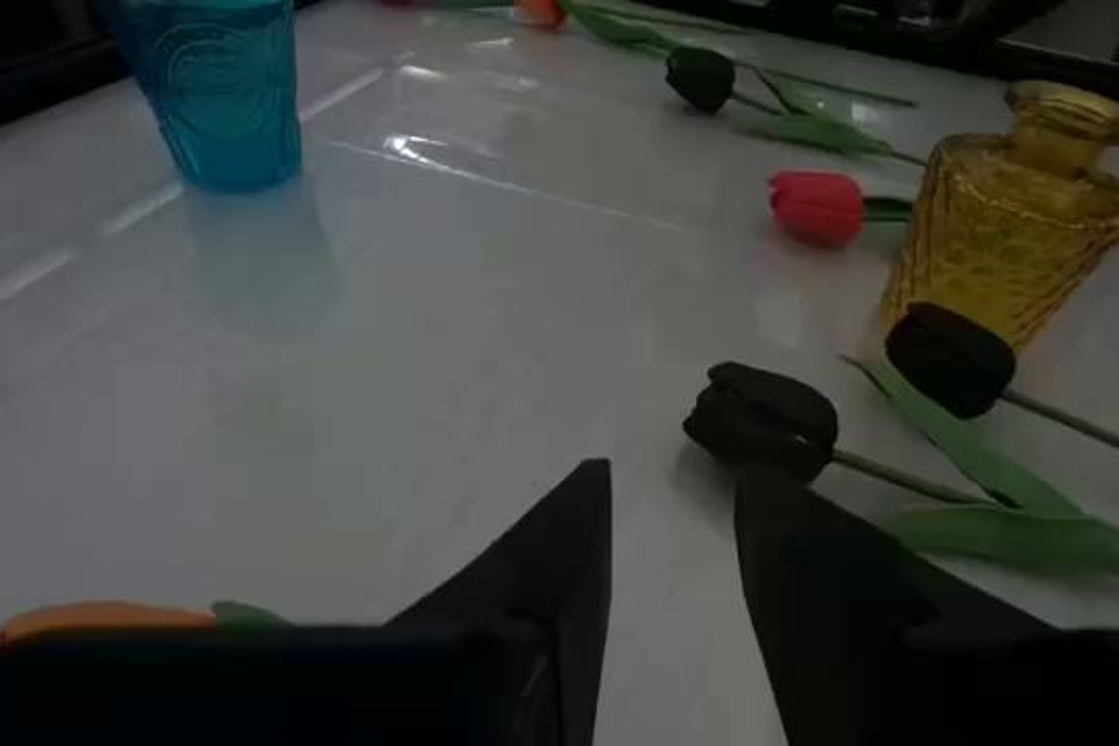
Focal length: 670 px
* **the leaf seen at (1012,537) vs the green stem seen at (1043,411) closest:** leaf
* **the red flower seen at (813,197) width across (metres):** 0.043
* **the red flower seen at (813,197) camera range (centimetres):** 32.6
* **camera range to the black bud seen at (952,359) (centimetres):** 23.2
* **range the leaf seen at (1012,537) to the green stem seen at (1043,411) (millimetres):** 70
